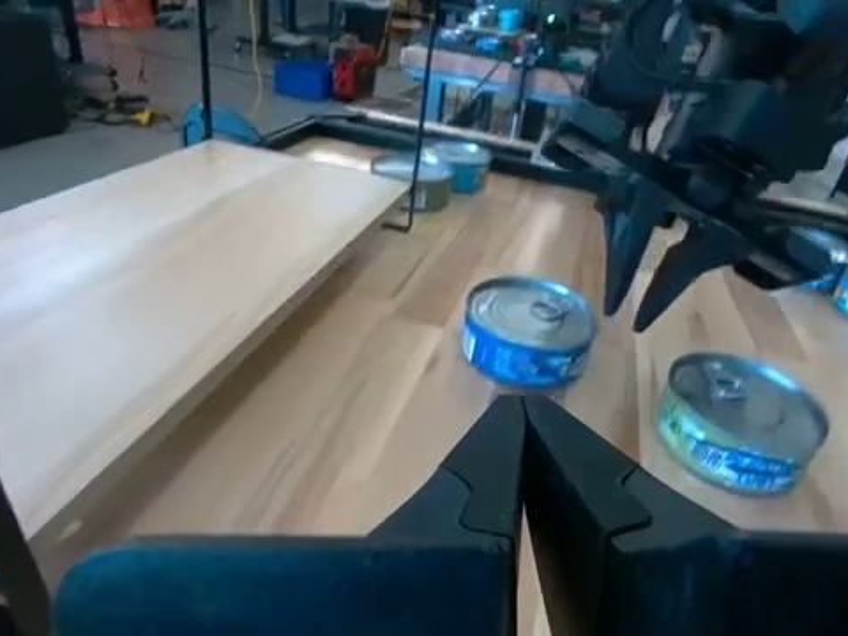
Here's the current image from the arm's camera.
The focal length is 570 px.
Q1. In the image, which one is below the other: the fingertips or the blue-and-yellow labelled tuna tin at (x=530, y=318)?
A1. In the image, the fingertips are below the blue-and-yellow labelled tuna tin at (x=530, y=318).

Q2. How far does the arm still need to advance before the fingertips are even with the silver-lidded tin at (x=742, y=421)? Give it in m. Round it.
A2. Along the gripper's pointing direction, the silver-lidded tin at (x=742, y=421) lies ahead of the fingertips by 0.17 m.

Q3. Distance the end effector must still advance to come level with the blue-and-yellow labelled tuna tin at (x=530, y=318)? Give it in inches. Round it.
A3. Along the tool axis, the blue-and-yellow labelled tuna tin at (x=530, y=318) sits beyond the tool tip by 9 in.

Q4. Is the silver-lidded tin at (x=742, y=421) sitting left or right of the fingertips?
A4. Compared with the jaws, the silver-lidded tin at (x=742, y=421) is off to the right.

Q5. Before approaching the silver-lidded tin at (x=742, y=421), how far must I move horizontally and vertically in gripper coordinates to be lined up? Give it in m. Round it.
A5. To line the gripper up with the silver-lidded tin at (x=742, y=421) in its own frame, it should move 0.13 m to the right and 0.10 m down.

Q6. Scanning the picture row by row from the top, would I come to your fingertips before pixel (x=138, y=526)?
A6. Yes.

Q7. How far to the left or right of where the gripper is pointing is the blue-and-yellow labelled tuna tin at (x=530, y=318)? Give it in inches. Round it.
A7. The left/right displacement of the blue-and-yellow labelled tuna tin at (x=530, y=318) relative to the tool tip is 1 in to the right.

